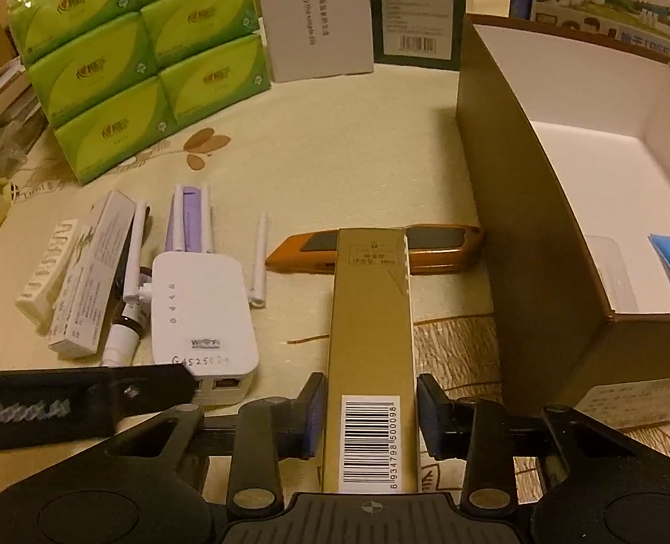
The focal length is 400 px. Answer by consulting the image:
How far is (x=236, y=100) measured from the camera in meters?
0.46

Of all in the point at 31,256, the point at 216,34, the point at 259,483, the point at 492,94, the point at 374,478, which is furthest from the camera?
the point at 216,34

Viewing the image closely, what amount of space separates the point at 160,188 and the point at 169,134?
109mm

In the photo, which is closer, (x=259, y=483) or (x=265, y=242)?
(x=259, y=483)

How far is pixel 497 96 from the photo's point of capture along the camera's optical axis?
21.2 centimetres

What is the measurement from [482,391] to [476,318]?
0.05 meters

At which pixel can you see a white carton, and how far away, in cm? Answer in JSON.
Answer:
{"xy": [314, 12], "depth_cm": 41.7}

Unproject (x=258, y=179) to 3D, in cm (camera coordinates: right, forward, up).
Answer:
(-6.9, 34.9, 8.2)

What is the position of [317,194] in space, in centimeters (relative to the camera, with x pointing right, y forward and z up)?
(-1.5, 32.7, 6.4)

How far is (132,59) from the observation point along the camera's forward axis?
13.71 inches

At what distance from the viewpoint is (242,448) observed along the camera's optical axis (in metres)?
0.07

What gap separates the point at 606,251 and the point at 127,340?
34.1 cm

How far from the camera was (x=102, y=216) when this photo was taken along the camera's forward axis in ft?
0.87

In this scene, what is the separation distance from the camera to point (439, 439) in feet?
0.31

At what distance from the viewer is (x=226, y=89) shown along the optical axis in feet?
1.44

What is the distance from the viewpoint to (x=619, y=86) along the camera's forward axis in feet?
1.04

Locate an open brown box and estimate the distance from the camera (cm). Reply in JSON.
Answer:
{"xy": [523, 216], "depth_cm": 17.5}

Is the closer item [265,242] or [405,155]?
[265,242]

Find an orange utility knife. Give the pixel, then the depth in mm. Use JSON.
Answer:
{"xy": [437, 248], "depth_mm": 252}

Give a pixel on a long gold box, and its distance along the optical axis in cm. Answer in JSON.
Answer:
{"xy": [373, 313], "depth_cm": 14.1}

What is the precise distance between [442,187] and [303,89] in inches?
9.84
